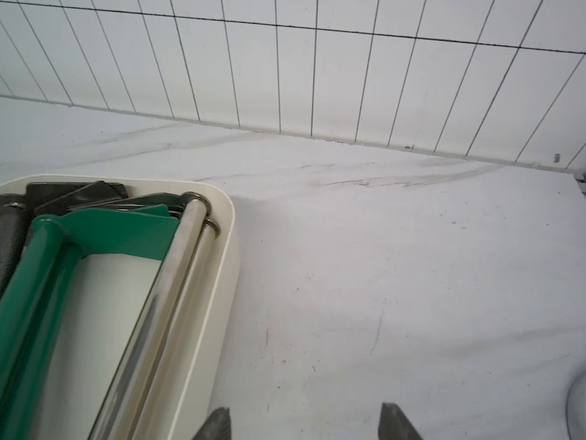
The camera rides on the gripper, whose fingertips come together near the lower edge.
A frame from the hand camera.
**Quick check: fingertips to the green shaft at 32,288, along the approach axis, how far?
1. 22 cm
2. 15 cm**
2

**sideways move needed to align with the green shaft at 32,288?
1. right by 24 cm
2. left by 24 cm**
2

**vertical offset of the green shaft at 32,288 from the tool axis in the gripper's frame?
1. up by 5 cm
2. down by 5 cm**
2

